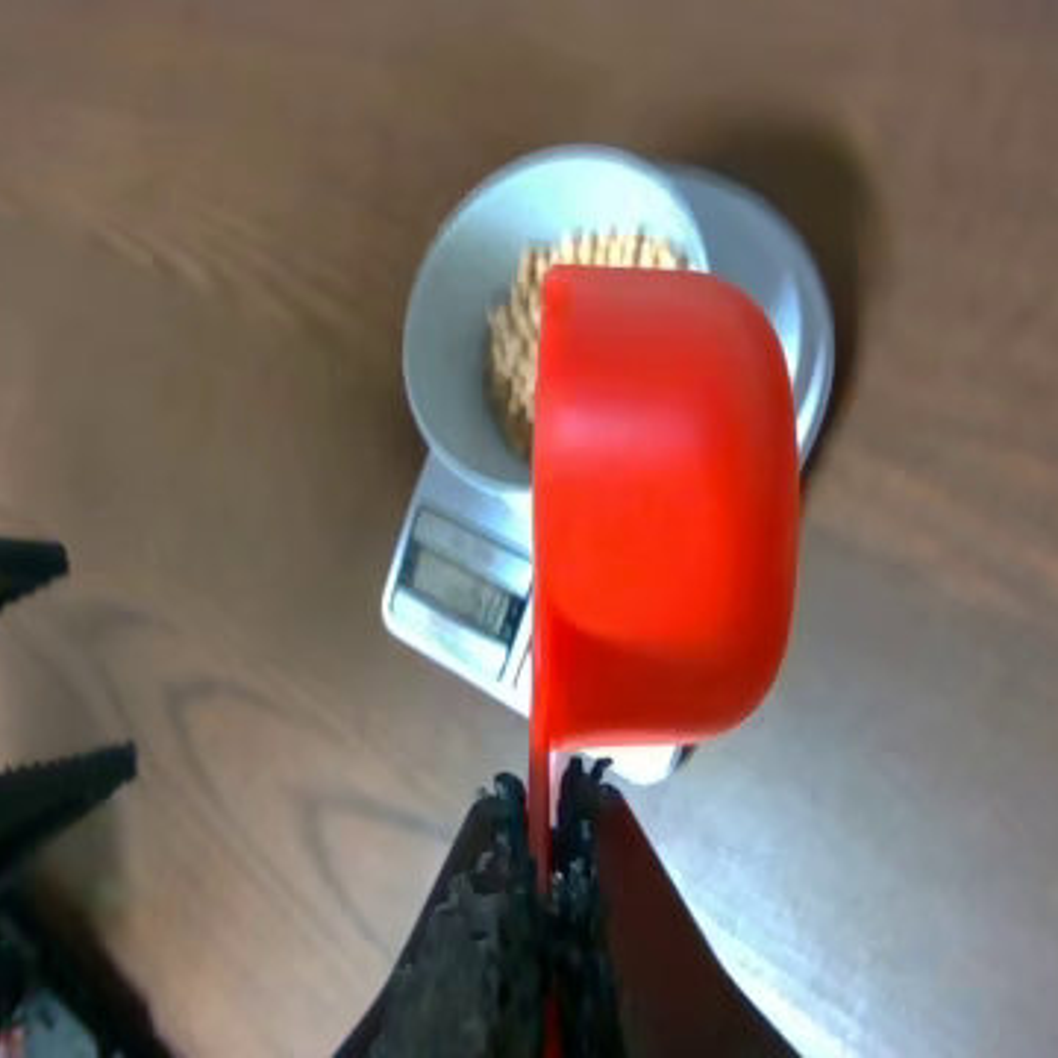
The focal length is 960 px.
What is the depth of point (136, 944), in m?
0.522
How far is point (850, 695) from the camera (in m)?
0.343
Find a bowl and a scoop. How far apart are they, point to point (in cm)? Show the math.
Bowl: at (571, 189), depth ≈ 33.9 cm
Scoop: at (662, 471), depth ≈ 8.9 cm
Difference in the image plane ≈ 11.4 cm
Depth difference = 33.9 - 8.9 = 25.0 cm
Distance = √(difference in the image plane² + depth difference²) = √(11.4² + 25.0²) = 27.5 cm
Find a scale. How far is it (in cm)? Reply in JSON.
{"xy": [459, 583], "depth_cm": 41.4}
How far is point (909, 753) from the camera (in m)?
0.332
